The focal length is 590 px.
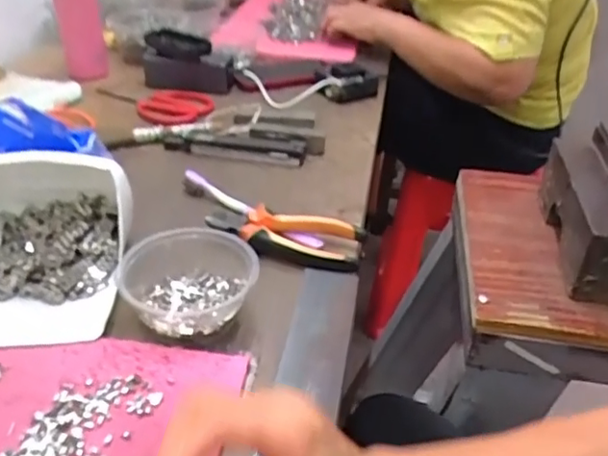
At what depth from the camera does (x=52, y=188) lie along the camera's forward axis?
1.794 ft

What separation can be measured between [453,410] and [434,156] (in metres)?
0.77

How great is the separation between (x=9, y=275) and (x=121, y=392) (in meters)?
0.16

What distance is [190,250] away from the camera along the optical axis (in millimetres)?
500

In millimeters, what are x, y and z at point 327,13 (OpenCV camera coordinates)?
(42, -377, 1040)

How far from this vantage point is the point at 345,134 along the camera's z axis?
77.4cm

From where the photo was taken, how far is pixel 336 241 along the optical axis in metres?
0.57

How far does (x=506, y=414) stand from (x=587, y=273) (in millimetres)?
166

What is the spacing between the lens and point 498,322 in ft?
1.82

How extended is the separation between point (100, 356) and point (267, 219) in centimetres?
20.1

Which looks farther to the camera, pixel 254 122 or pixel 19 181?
pixel 254 122

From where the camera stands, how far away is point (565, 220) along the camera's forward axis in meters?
0.63

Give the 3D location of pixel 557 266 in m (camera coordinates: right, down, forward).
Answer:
(0.267, 0.041, 0.623)

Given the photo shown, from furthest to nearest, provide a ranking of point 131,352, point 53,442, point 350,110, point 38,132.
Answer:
point 350,110, point 38,132, point 131,352, point 53,442

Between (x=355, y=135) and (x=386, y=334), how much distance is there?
357mm

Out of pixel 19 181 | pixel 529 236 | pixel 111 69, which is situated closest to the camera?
pixel 19 181

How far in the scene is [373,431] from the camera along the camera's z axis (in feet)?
2.04

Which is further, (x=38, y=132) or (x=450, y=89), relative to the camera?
(x=450, y=89)

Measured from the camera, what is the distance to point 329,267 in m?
0.54

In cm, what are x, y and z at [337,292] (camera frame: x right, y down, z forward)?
(2.9, 5.6, 50.9)

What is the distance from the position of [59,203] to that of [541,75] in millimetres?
855

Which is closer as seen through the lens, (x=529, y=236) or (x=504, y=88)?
(x=529, y=236)

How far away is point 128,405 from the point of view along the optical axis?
1.310 feet
